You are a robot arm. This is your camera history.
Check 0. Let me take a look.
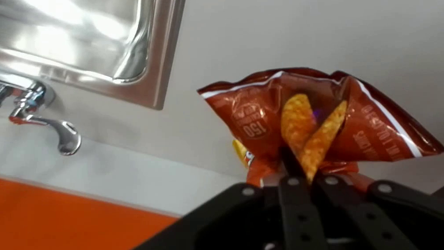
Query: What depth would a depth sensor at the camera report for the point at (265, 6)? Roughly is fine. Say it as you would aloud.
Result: Thirty-seven centimetres
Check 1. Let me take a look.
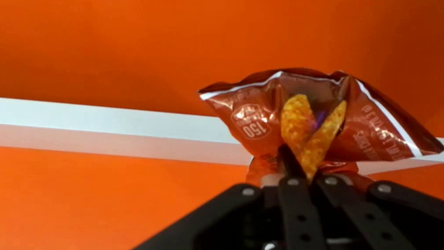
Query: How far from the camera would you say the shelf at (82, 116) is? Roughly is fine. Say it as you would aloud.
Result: Thirty-two centimetres
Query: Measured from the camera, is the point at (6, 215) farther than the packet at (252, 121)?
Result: Yes
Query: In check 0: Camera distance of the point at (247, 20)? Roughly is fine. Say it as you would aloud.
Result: Thirty-nine centimetres
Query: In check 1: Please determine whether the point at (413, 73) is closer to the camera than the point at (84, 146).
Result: No
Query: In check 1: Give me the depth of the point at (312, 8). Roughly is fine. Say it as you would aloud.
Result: Sixty-one centimetres
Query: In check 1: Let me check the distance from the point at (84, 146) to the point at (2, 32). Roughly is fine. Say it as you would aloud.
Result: Thirty centimetres
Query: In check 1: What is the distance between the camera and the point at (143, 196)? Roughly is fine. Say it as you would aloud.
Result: Fifty centimetres
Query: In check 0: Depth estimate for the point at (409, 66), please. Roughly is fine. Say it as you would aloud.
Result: Forty centimetres
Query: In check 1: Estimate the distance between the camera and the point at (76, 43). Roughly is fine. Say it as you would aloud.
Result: Fifty-seven centimetres
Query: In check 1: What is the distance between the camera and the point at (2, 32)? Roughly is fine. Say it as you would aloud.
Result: Fifty-seven centimetres
